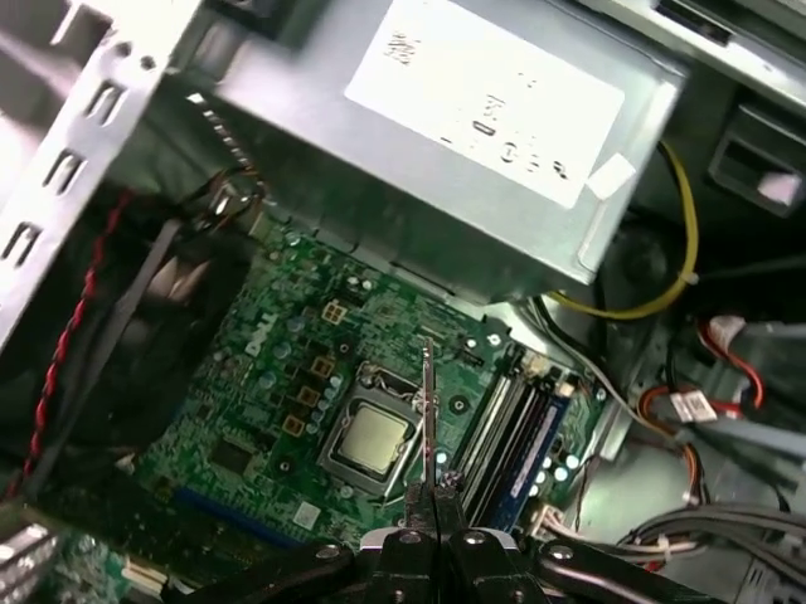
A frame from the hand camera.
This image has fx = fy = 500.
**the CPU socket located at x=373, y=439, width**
I'd say 2 inches.

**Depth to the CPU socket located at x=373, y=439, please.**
11 inches.

